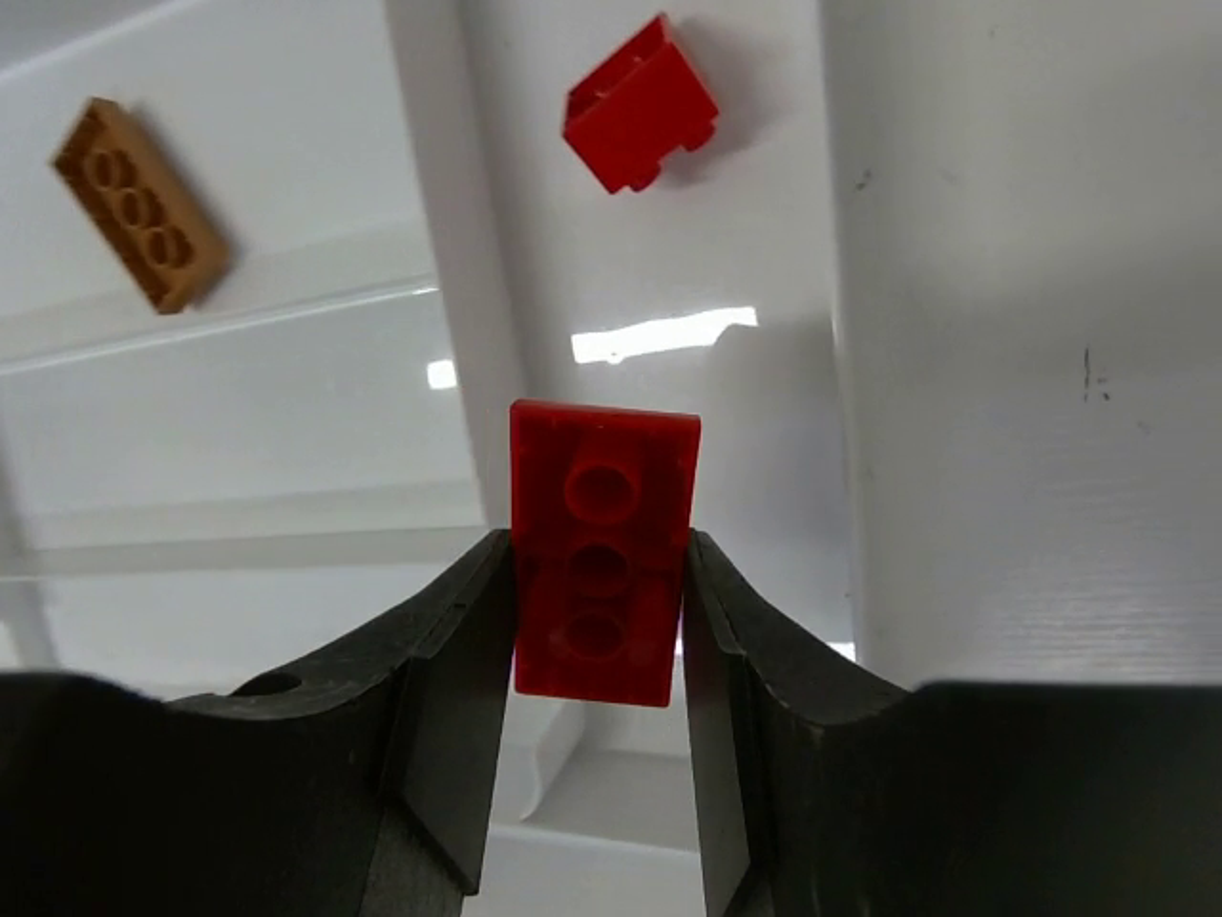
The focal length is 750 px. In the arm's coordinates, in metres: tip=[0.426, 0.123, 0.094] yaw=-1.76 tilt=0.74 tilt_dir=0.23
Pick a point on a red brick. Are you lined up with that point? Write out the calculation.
Red brick: at (640, 107)
Going straight down, the gripper lands at: (598, 549)
Gap right in the picture ≈ -0.005 m (as if seen from straight overhead; perspective puts the point's pixel right of the landing spot)
Gap up in the picture ≈ 0.091 m
Picture right, in the arm's axes = (cos(yaw), sin(yaw)) = (cos(-1.76), sin(-1.76)) = (-0.188, -0.982)
Picture up, in the arm's axes = (-sin(yaw), cos(yaw)) = (0.982, -0.188)
Move = gap right · picture right + gap up · picture up = -0.005 · (-0.188, -0.982) + 0.091 · (0.982, -0.188) = (0.090, -0.012) m
Goal = tip + move = (0.426, 0.123) + (0.090, -0.012) = (0.516, 0.111) m
Distance to move = √(0.090² + (-0.012)²) = 0.091 m
Lined up (within 0.02 m)? 0.091 ≥ 0.02, so no
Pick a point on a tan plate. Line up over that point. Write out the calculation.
Tan plate: at (138, 205)
Going straight down, the gripper lands at: (598, 549)
Gap right in the picture ≈ -0.192 m
Gap up in the picture ≈ 0.080 m
Picture right, in the arm's axes = (cos(yaw), sin(yaw)) = (cos(-1.76), sin(-1.76)) = (-0.188, -0.982)
Picture up, in the arm's axes = (-sin(yaw), cos(yaw)) = (0.982, -0.188)
Move = gap right · picture right + gap up · picture up = -0.192 · (-0.188, -0.982) + 0.080 · (0.982, -0.188) = (0.115, 0.174) m
Goal = tip + move = (0.426, 0.123) + (0.115, 0.174) = (0.541, 0.297) m
Distance to move = √(0.115² + 0.174²) = 0.209 m
Lined up to begin with (within 0.02 m)? 0.209 ≥ 0.02, so no
